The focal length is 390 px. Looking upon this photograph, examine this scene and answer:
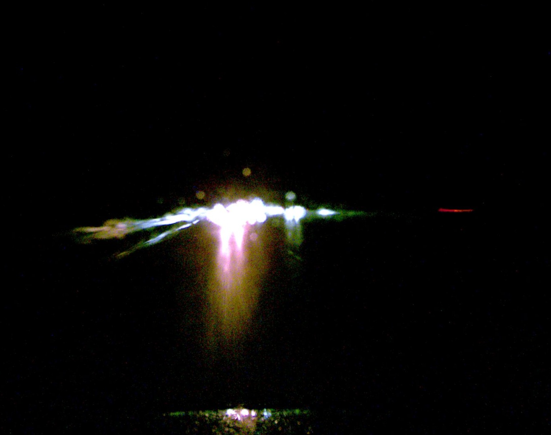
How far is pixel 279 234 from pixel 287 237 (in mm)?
2042

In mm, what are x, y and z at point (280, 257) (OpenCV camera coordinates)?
(127, 1288, 12782)

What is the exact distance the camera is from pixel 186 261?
474 inches

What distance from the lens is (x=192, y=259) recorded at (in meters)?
12.4

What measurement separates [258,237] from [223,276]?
11.3 metres

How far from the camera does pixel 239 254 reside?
1380 cm

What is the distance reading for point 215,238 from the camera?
67.9ft

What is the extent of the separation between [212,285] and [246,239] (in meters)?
11.1

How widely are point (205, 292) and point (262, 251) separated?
683cm

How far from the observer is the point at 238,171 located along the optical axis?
313 cm

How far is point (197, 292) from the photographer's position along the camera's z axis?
7617mm

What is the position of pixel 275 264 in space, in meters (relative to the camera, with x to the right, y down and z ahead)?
(-0.03, 1.34, 11.16)

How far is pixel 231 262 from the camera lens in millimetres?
11743

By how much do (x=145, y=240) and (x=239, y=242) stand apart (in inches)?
217

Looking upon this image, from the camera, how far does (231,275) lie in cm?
968

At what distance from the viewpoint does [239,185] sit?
3.15 meters

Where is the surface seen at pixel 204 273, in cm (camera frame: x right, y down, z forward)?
(-183, 143, 984)

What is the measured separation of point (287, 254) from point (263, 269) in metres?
3.34
